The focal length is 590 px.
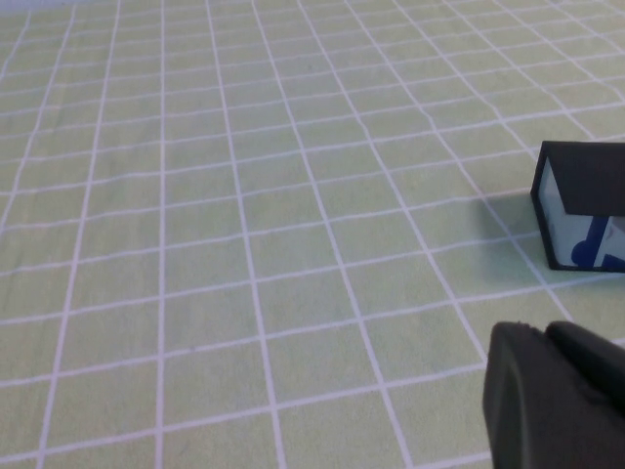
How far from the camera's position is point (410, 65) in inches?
20.00

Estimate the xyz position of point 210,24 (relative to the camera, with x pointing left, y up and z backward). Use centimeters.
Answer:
(10.1, 22.4, -60.8)

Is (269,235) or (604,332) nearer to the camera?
(604,332)

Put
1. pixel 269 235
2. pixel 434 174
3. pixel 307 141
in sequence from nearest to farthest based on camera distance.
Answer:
pixel 269 235
pixel 434 174
pixel 307 141

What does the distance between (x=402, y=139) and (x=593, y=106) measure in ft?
0.480

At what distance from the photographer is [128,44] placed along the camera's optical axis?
0.583m

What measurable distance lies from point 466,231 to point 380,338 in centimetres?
9.6

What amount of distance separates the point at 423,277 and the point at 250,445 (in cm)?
12.7

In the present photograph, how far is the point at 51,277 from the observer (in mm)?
331

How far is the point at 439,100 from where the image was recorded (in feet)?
1.508

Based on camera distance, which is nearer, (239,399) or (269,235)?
(239,399)

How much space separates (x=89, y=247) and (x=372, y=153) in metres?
0.194

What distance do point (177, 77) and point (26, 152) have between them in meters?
0.146

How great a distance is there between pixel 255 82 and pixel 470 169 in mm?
209

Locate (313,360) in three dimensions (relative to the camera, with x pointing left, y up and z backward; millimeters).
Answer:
(-2, -55, -276)

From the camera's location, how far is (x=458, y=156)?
1.306ft

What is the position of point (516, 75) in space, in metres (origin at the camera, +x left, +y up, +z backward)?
(-0.168, 0.136, -0.483)

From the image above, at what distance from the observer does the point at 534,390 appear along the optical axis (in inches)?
3.36

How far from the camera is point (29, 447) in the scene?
0.823ft

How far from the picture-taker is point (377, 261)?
1.066ft

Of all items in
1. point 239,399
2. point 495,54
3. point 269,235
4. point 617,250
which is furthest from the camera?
point 495,54

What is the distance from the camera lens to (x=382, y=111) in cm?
45.1
